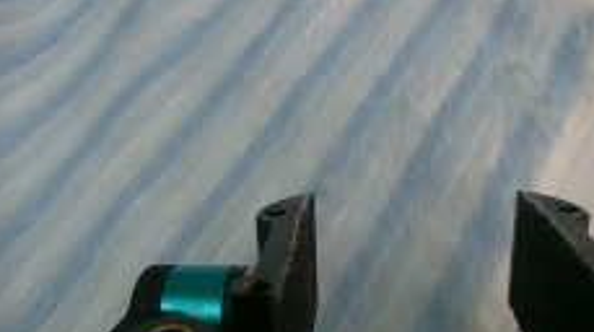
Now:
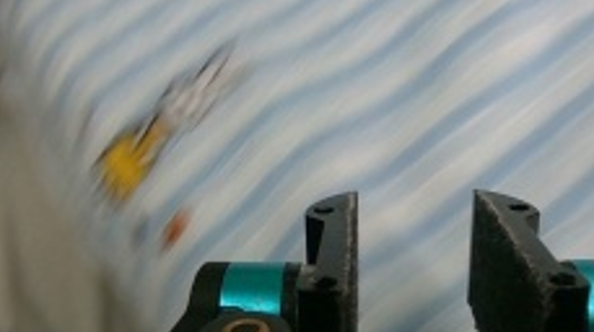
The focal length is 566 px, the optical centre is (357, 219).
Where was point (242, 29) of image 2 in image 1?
out of view
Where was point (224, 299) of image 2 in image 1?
on the gripper
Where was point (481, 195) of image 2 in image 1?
on the gripper
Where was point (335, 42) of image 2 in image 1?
out of view
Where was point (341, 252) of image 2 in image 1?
on the gripper
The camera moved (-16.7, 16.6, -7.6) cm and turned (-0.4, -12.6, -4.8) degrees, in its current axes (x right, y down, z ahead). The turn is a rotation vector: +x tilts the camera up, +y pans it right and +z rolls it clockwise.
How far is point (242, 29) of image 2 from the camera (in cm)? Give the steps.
Match in image 1: out of view, so can't triangulate
Depth by eye ≈ 19.2 cm
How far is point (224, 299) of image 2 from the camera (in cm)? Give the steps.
Match in image 1: it moves with the camera, so can't triangulate
Depth by eye ≈ 7.8 cm
